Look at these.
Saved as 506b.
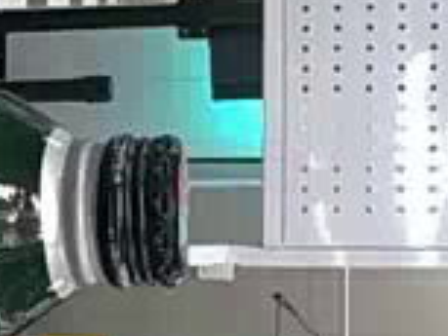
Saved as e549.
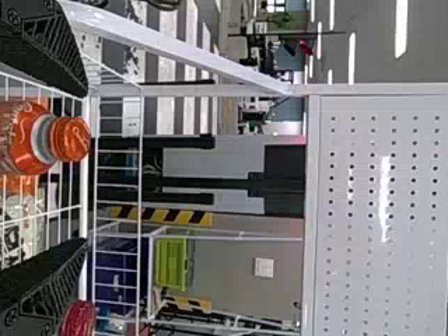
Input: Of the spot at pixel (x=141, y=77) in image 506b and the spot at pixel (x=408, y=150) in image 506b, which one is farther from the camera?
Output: the spot at pixel (x=141, y=77) in image 506b
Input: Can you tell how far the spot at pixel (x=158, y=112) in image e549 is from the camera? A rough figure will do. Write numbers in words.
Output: eight feet
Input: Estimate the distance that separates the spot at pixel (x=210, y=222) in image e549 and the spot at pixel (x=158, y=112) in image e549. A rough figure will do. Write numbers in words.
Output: three feet
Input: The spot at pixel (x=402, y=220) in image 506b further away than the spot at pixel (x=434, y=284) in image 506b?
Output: no
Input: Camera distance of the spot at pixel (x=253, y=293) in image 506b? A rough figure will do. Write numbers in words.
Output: seven feet
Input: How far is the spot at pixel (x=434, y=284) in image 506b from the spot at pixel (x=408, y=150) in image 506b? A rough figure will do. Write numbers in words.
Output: six feet
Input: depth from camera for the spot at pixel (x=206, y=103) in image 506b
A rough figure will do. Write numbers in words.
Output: seven feet
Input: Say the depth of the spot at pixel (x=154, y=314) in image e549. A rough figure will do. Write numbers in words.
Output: six feet
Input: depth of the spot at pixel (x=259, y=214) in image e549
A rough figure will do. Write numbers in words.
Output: seven feet
